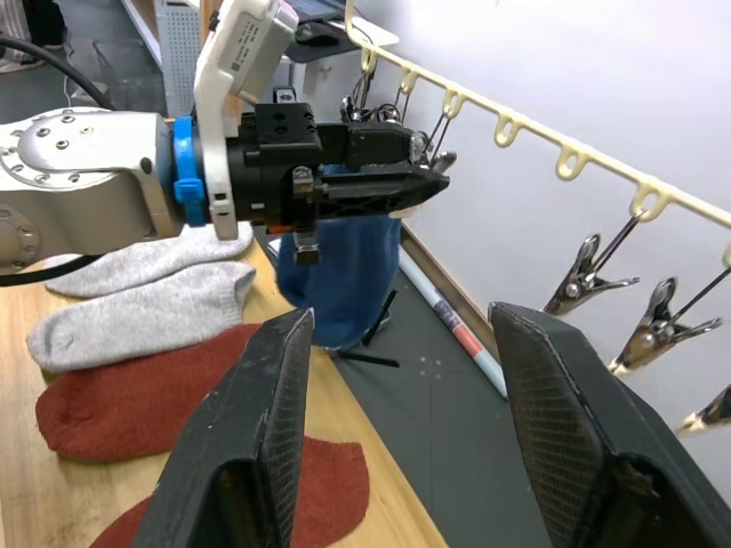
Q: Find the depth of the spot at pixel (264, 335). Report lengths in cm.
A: 8.3 centimetres.
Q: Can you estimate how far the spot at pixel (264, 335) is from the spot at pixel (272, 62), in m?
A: About 0.158 metres apart.
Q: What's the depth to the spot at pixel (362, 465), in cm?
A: Maybe 32.9 centimetres.
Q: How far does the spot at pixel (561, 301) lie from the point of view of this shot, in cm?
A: 32.4 centimetres, roughly.
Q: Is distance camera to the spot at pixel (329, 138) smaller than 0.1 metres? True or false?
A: False
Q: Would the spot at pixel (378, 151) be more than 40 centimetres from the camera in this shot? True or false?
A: False
